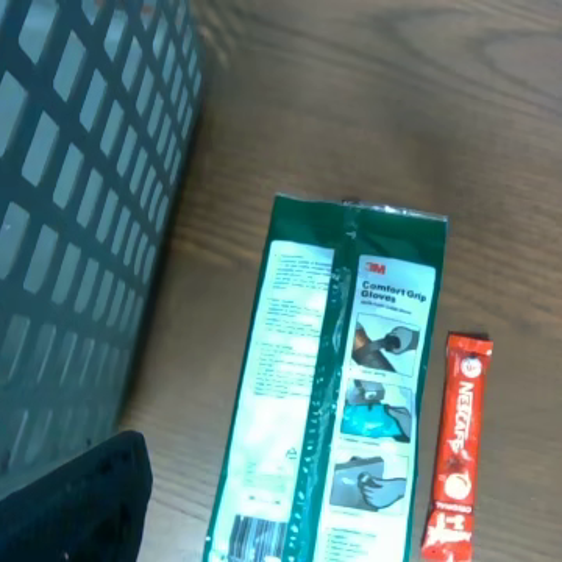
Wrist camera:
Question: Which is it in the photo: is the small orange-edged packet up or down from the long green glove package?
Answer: up

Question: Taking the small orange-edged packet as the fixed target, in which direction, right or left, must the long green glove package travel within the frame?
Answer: right

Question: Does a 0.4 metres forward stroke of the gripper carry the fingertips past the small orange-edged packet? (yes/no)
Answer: yes

